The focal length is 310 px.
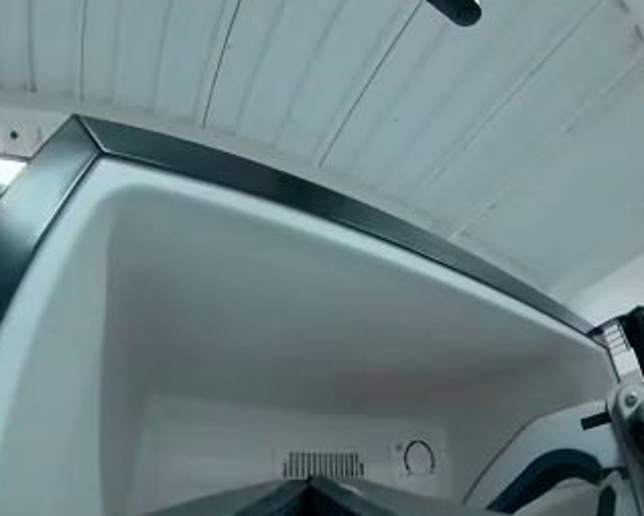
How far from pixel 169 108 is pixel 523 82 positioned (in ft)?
6.54

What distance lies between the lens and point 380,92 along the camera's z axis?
166.8 cm

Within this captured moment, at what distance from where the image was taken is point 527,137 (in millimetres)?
1848

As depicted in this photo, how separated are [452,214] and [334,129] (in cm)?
114.1

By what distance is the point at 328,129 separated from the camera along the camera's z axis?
5.951ft

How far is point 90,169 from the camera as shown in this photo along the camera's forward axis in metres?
0.09

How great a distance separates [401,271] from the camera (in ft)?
0.43

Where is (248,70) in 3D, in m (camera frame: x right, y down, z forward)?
(-0.360, -0.992, 1.523)

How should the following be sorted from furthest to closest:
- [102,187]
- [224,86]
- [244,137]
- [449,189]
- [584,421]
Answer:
[449,189]
[244,137]
[224,86]
[584,421]
[102,187]

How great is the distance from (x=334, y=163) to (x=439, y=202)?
33.44 inches

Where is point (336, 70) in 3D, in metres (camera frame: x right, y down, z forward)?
(0.081, -0.992, 1.565)

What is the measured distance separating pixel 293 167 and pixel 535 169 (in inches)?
66.98

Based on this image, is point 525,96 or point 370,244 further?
point 525,96

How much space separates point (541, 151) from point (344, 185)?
1.40 m

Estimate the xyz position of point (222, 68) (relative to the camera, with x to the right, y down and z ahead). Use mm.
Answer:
(-491, -1005, 1495)

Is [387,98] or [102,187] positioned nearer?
[102,187]

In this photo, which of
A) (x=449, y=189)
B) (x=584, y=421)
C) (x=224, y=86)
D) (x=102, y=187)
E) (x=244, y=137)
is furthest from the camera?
(x=449, y=189)

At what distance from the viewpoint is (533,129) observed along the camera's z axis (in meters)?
1.80

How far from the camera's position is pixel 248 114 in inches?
67.06

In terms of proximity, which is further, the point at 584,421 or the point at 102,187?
the point at 584,421

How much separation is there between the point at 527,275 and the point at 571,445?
3.35m

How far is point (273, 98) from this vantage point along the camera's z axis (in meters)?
1.65

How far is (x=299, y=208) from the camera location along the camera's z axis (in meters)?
0.12
